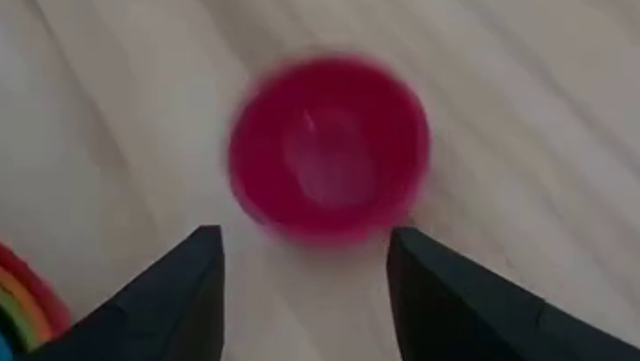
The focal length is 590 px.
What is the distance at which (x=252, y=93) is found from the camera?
353 mm

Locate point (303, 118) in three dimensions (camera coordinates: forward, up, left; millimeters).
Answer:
(372, 39, 11)

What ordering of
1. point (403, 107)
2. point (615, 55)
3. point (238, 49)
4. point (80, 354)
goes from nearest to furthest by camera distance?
point (80, 354) < point (403, 107) < point (615, 55) < point (238, 49)

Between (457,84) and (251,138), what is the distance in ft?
0.452

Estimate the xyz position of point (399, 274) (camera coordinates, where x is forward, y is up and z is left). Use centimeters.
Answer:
(10.2, -1.6, -1.3)

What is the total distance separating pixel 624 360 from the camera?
0.067m

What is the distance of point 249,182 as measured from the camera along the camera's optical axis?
343 mm

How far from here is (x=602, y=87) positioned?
0.371 m

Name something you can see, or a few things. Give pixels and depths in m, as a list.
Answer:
- pink bowl [329,153]: 0.375 m

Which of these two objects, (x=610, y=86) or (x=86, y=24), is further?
(x=86, y=24)

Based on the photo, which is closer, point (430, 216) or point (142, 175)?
point (430, 216)

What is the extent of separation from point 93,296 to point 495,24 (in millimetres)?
321

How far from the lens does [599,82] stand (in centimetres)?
37.3

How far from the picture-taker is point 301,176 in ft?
1.228

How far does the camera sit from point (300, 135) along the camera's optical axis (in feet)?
1.227

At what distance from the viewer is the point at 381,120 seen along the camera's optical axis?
0.357m

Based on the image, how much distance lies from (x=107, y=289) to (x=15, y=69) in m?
0.208

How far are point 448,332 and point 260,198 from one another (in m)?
0.263
